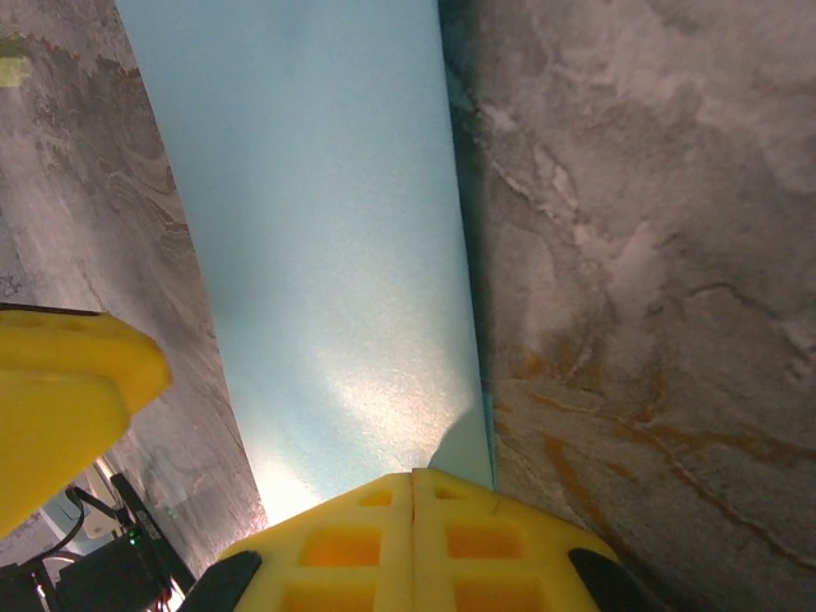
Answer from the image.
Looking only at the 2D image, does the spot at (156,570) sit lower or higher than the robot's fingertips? The spot at (156,570) is lower in the 2D image.
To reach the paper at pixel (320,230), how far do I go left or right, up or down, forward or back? 17 mm to the left, 46 mm up and 18 mm forward in the hand's frame.
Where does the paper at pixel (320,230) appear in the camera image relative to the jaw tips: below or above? In the camera image, the paper at pixel (320,230) is above the jaw tips.
